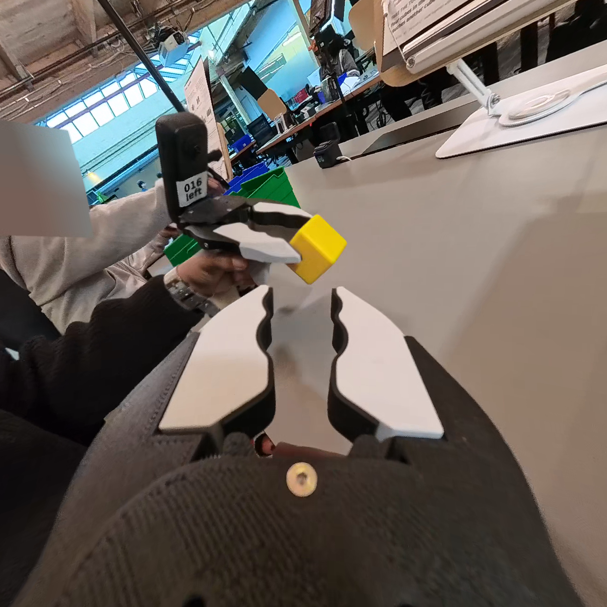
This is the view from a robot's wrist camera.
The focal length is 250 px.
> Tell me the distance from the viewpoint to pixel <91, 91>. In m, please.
4.67 m
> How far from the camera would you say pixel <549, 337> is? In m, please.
0.17 m
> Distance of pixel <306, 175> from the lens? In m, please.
0.82 m
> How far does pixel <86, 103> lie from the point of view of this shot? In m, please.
4.95 m
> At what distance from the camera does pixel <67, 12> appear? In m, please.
3.76 m
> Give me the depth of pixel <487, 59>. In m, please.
1.50 m
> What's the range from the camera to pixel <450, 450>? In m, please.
0.06 m
